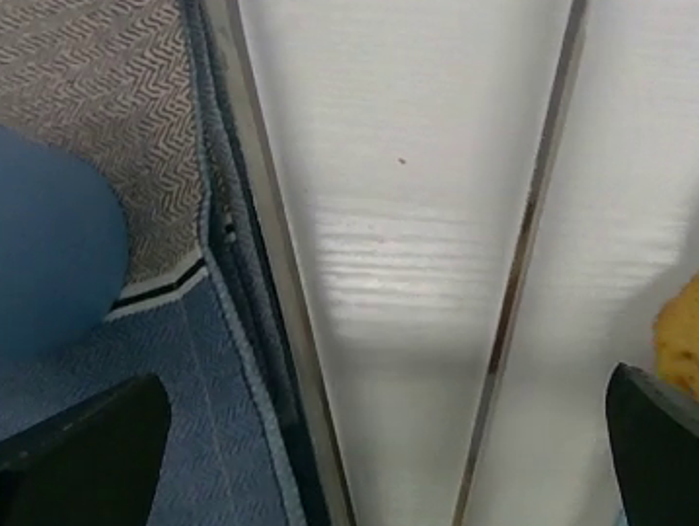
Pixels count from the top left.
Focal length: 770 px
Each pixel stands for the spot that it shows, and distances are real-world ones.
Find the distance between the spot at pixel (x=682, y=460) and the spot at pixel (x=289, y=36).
The distance is about 17.6 centimeters.
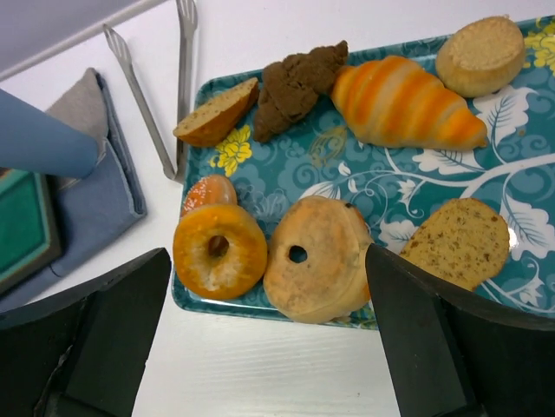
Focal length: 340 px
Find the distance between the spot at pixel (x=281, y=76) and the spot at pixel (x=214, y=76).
The distance is about 15.3 centimeters.
